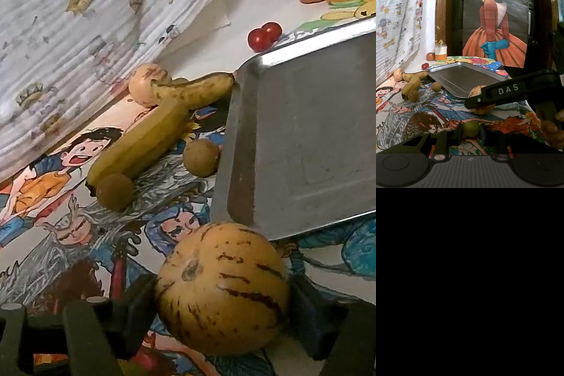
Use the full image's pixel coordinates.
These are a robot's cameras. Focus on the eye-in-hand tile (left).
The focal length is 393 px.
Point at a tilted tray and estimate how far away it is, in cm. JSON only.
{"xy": [370, 123], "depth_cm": 25.5}
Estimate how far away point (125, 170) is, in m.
0.305
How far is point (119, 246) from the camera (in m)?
0.241
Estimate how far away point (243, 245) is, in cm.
13.7
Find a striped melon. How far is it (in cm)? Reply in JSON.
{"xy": [223, 290], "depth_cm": 12.9}
